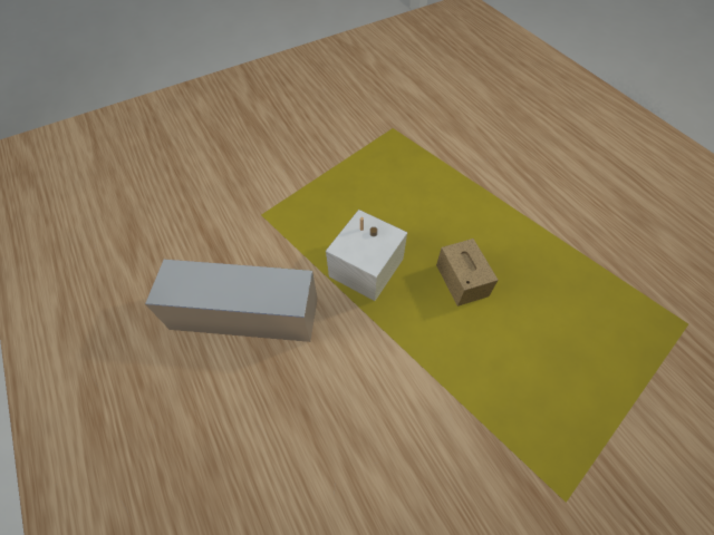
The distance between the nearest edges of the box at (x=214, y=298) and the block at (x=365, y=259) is 3.8 cm.
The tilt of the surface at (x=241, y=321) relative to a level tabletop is 90°.
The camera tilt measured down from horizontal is 58°.
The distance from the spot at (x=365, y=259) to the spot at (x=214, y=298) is 18.7 cm.
